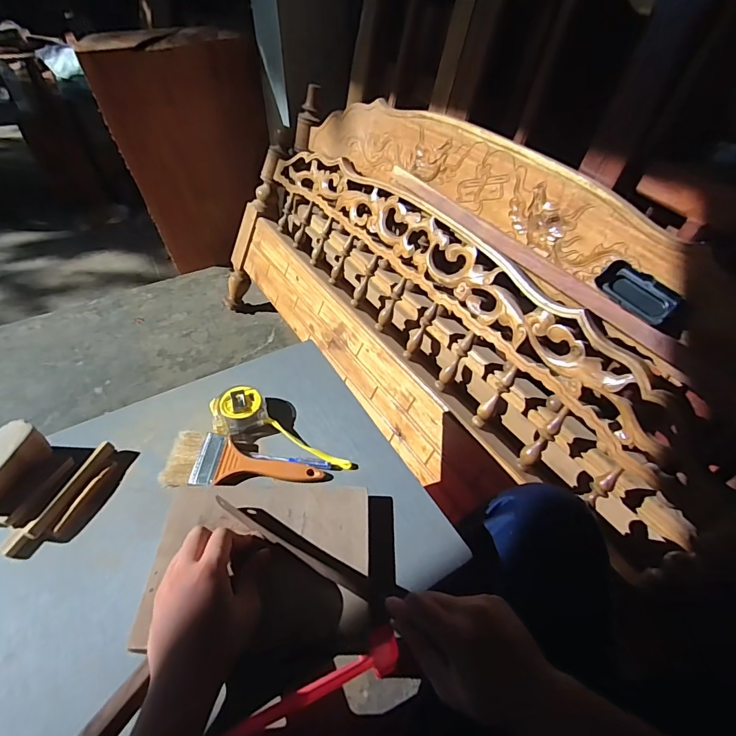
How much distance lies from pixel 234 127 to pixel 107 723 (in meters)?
1.604

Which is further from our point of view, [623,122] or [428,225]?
[428,225]

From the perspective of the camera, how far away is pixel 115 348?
4.677 feet

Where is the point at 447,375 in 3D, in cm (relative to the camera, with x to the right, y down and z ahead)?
(15.9, 1.4, 85.3)

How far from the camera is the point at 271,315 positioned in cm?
156.2

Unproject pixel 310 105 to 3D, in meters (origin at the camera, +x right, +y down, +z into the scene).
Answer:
(-0.163, -0.745, 1.205)

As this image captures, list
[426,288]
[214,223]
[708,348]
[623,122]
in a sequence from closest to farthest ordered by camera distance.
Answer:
[708,348], [623,122], [426,288], [214,223]

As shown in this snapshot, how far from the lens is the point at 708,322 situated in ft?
1.840

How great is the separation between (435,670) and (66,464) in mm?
460

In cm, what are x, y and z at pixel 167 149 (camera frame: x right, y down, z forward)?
(-67.5, -73.5, 142.7)

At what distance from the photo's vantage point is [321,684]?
0.680m

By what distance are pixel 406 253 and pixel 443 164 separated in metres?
0.189

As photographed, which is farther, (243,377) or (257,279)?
(257,279)

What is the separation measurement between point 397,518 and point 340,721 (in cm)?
53.7

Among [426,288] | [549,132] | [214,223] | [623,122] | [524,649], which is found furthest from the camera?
[214,223]

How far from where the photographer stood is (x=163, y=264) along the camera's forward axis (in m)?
2.149

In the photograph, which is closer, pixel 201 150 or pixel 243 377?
pixel 243 377

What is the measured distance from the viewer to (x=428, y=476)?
856 mm

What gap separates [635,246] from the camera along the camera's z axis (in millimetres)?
615

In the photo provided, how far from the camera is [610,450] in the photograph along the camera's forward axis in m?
0.628

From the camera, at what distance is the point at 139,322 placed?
151.4cm

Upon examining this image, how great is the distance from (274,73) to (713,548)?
5.012ft

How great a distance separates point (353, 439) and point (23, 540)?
37.7cm
